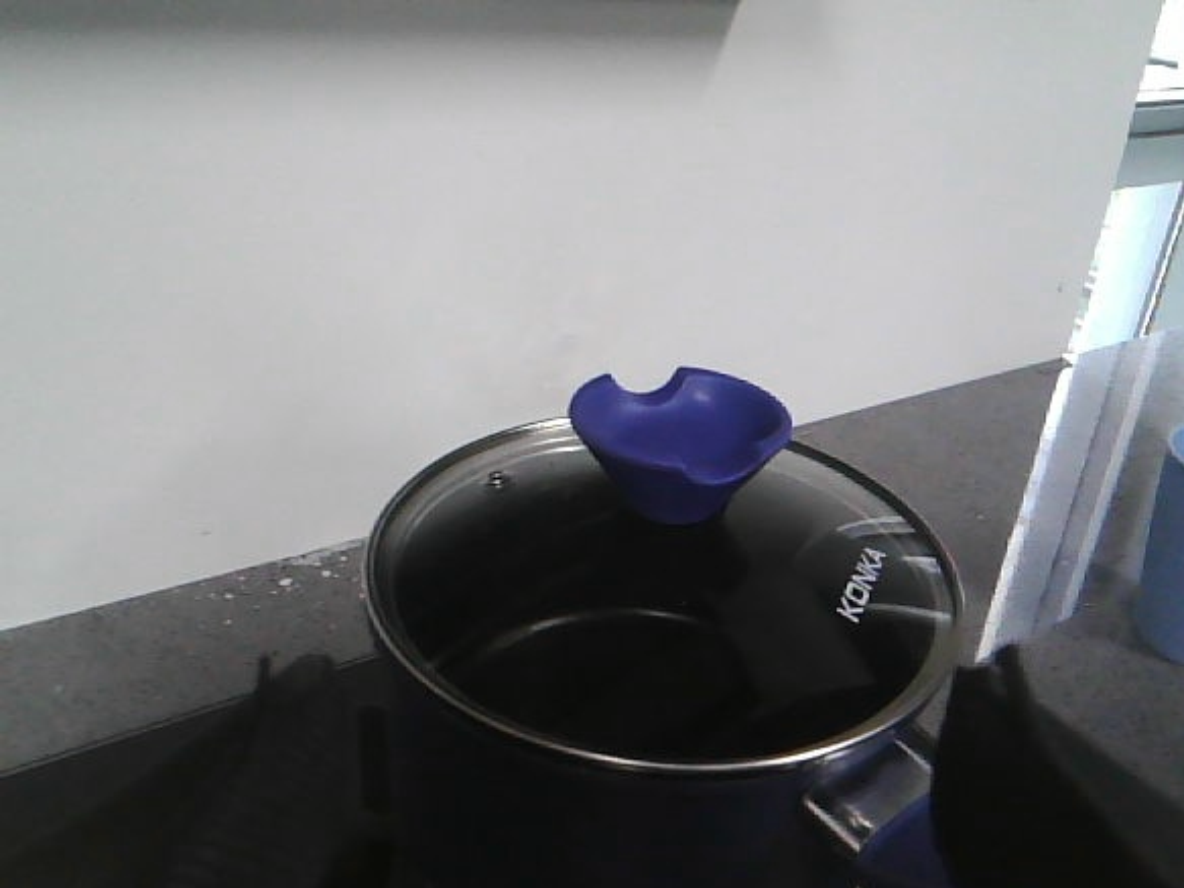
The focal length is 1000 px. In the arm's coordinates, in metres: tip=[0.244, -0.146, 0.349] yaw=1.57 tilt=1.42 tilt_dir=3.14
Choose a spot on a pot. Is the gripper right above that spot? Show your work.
Pot: pixel (650, 815)
Going straight down, the gripper lands: below the image
Gap right in the image: about 0.011 m
Gap up in the image: about 0.077 m
Image right, in the arm's axes = (cos(yaw), sin(yaw)) = (cos(1.57), sin(1.57)) = (0.001, 1.000)
Image up, in the arm's axes = (-sin(yaw), cos(yaw)) = (-1.000, 0.001)
Move = gap right * image right + gap up * image up = 0.011 * (0.001, 1.000) + 0.077 * (-1.000, 0.001) = (-0.077, 0.011) m
Goal = tip + move = (0.244, -0.146) + (-0.077, 0.011) = (0.167, -0.135) m
Distance to move = sqrt((-0.077)^2 + 0.011^2) = 0.078 m
Lined up (within 0.02 m)? 0.078 >= 0.02, so no
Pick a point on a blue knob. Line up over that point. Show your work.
Blue knob: pixel (683, 437)
Going straight down, the gripper lands: below the image
Gap right in the image: about 0.015 m
Gap up in the image: about 0.158 m
Image right, in the arm's axes = (cos(yaw), sin(yaw)) = (cos(1.57), sin(1.57)) = (0.001, 1.000)
Image up, in the arm's axes = (-sin(yaw), cos(yaw)) = (-1.000, 0.001)
Move = gap right * image right + gap up * image up = 0.015 * (0.001, 1.000) + 0.158 * (-1.000, 0.001) = (-0.158, 0.015) m
Goal = tip + move = (0.244, -0.146) + (-0.158, 0.015) = (0.086, -0.131) m
Distance to move = sqrt((-0.158)^2 + 0.015^2) = 0.159 m
Already lined up (within 0.02 m)? 0.159 >= 0.02, so no
